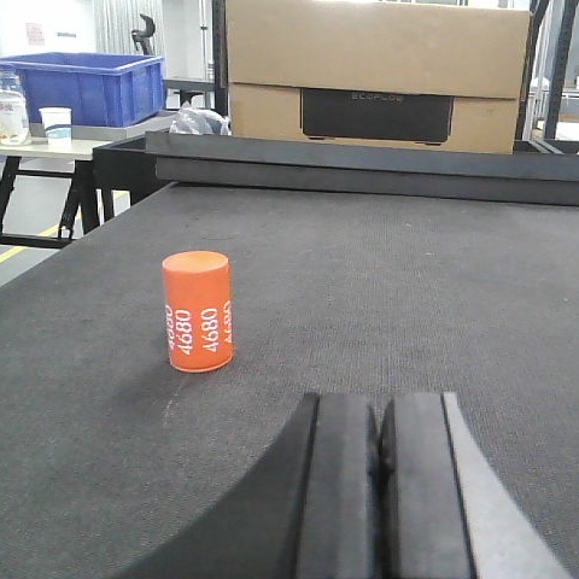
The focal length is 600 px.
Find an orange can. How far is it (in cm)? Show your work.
Position in the image: (196, 276)
Opposite edges: (194, 251), (203, 371)
Size in the image = √((203 - 194)² + (371 - 251)²) = 120 px
True size ≈ 8.6 cm
Depth = focal length × true size / size in the image = 600 × 8.6 / 120 = 43.0 cm
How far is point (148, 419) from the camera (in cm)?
37.7
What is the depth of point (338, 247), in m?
0.710
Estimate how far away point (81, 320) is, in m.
0.505
